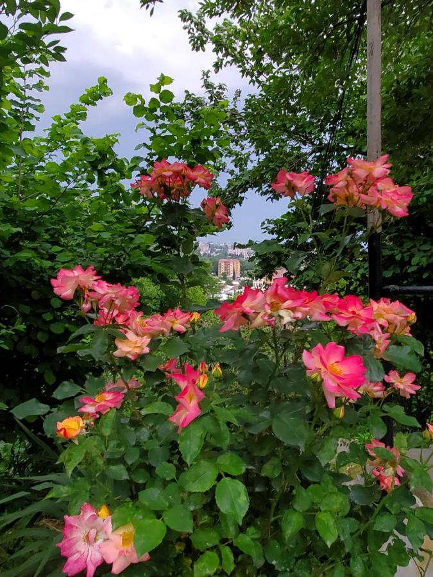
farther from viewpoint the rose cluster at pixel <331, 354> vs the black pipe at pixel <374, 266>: the black pipe
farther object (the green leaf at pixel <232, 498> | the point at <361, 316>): the point at <361, 316>
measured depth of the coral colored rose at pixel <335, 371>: 60.4 cm
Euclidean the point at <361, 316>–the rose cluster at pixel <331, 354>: 9.1 cm
